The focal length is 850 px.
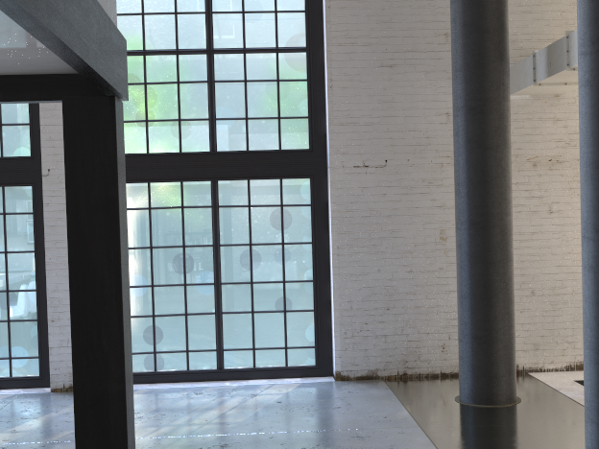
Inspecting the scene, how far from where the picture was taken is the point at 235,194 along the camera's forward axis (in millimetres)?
9351

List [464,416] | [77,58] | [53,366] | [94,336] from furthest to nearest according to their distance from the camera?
[53,366] > [464,416] > [94,336] > [77,58]

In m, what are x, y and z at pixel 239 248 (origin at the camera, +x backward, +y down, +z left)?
(-9.36, 0.26, 0.66)

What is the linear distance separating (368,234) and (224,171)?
171 centimetres

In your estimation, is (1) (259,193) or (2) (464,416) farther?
(1) (259,193)

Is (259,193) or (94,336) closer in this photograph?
(94,336)

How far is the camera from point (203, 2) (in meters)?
9.31

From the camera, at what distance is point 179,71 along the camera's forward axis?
9301 mm

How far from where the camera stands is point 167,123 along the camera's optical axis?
30.5ft

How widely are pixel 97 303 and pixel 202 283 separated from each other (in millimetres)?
6806

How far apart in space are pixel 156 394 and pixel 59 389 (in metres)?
1.12

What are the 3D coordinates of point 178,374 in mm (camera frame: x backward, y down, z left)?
(-9278, 1644, 1329)

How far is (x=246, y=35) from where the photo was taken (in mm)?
9336

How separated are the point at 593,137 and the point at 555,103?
182 inches

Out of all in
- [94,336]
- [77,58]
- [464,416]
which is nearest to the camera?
[77,58]

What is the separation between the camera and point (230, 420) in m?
7.49

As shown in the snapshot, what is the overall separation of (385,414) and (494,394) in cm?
105

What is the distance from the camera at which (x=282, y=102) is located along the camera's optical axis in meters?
9.37

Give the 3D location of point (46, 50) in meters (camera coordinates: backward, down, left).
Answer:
(-2.30, -0.47, 0.68)

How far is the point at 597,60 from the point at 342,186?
178 inches

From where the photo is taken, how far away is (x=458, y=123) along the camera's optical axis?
788cm

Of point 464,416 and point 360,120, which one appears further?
point 360,120

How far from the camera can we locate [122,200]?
2629 millimetres
